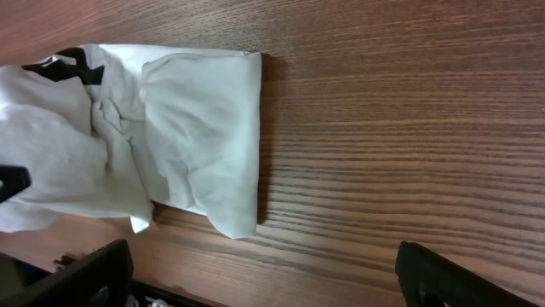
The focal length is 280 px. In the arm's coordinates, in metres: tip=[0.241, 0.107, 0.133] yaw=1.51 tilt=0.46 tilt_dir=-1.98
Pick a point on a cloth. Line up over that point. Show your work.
Cloth: at (129, 118)
Spot straight below the gripper: (348, 152)
Gap right in the picture ≈ -0.222 m
Gap up in the picture ≈ 0.015 m
Picture right, in the arm's axes = (cos(yaw), sin(yaw)) = (cos(1.51), sin(1.51)) = (0.061, 0.998)
Picture up, in the arm's axes = (-sin(yaw), cos(yaw)) = (-0.998, 0.061)
Move = gap right · picture right + gap up · picture up = -0.222 · (0.061, 0.998) + 0.015 · (-0.998, 0.061) = (-0.029, -0.221) m
New position = tip + move = (0.241, 0.107) + (-0.029, -0.221) = (0.212, -0.114) m
Length of the move = √((-0.029)² + (-0.221)²) = 0.223 m
Lined up before moving (within 0.02 m)? 0.223 ≥ 0.02, so no
